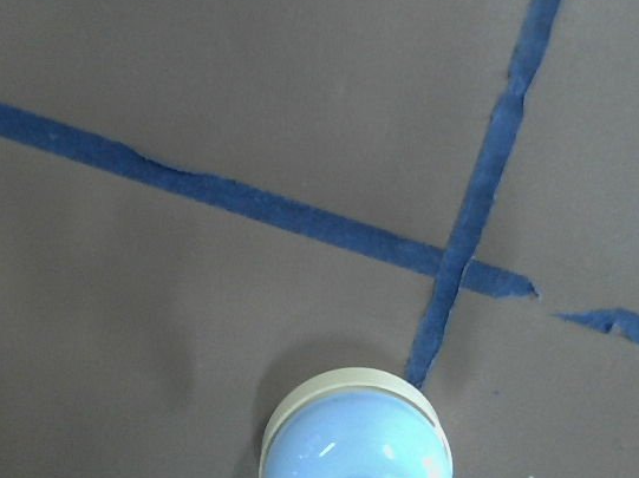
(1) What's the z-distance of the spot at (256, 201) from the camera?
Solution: Roughly 0.176 metres from the viewpoint.
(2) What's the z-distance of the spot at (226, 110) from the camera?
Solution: Roughly 0.173 metres from the viewpoint.
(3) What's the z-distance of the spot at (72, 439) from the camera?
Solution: Roughly 0.185 metres from the viewpoint.
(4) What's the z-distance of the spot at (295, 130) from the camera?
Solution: Roughly 0.174 metres from the viewpoint.
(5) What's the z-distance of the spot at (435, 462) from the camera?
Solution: Roughly 0.158 metres from the viewpoint.
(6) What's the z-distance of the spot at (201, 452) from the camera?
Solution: Roughly 0.186 metres from the viewpoint.
